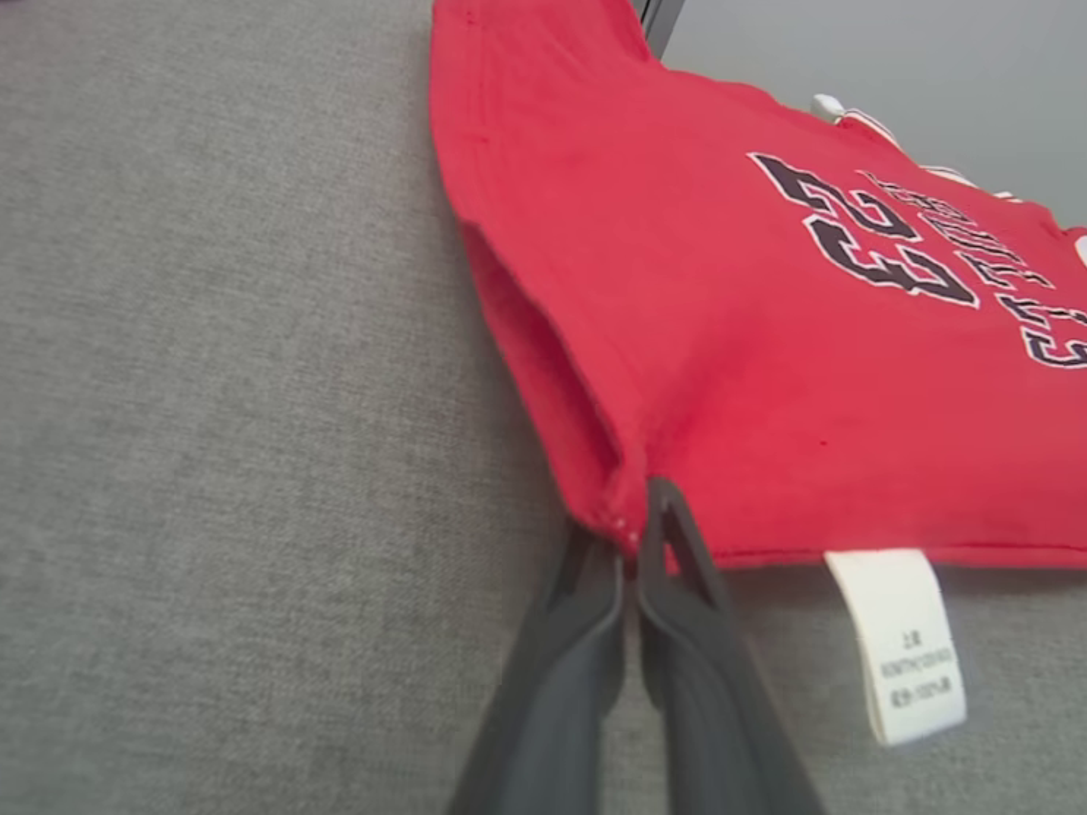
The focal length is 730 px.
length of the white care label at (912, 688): 1 inch
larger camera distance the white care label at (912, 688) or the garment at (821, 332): the garment
